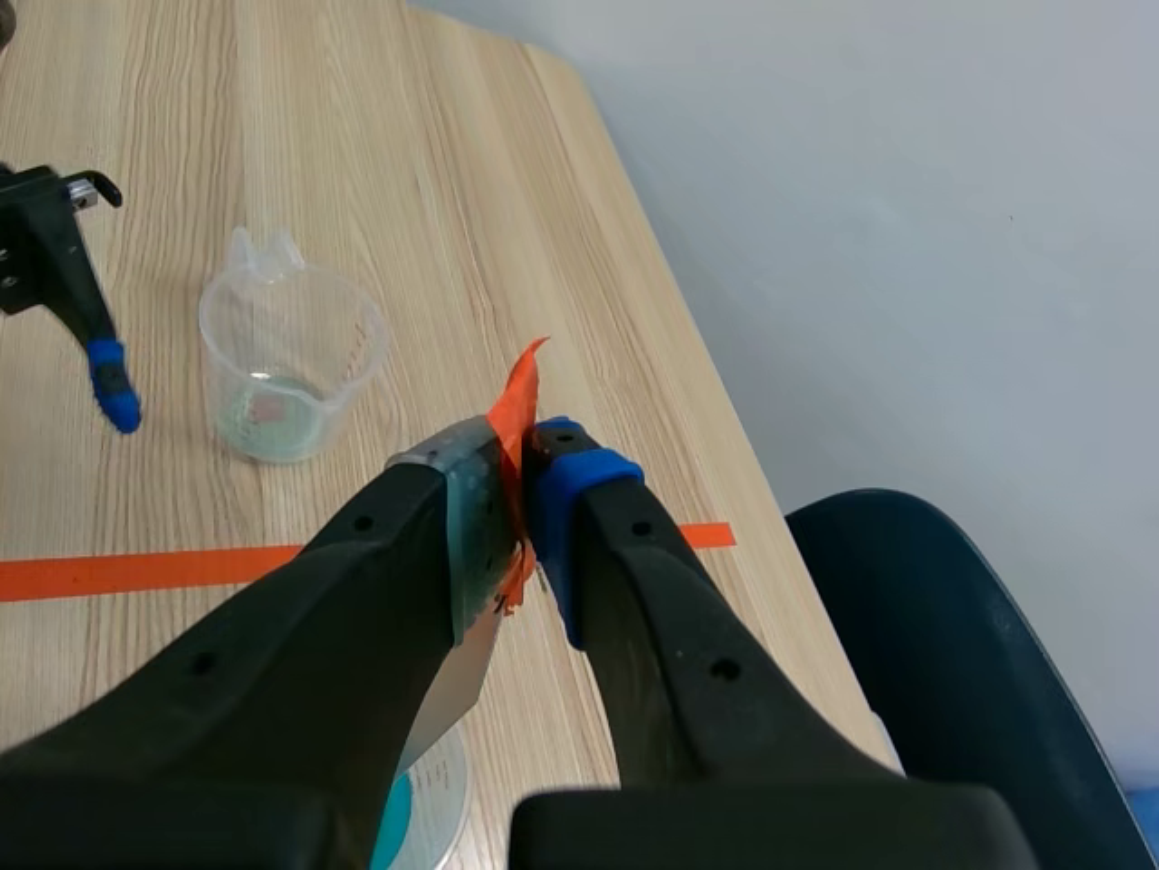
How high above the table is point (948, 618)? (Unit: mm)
Approx. 48 mm.
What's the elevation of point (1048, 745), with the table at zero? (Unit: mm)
Approx. 62 mm.
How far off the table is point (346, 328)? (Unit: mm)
Approx. 62 mm.
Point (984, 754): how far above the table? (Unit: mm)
Approx. 33 mm.
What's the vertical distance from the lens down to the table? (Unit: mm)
Approx. 387 mm.
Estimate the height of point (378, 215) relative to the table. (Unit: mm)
Approx. 0 mm.
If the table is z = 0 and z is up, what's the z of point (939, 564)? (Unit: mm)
Approx. 60 mm.
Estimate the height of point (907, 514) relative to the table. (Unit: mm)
Approx. 59 mm.
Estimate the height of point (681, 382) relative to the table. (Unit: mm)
Approx. 0 mm.
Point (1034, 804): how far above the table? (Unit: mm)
Approx. 44 mm.
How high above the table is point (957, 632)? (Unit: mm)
Approx. 49 mm.
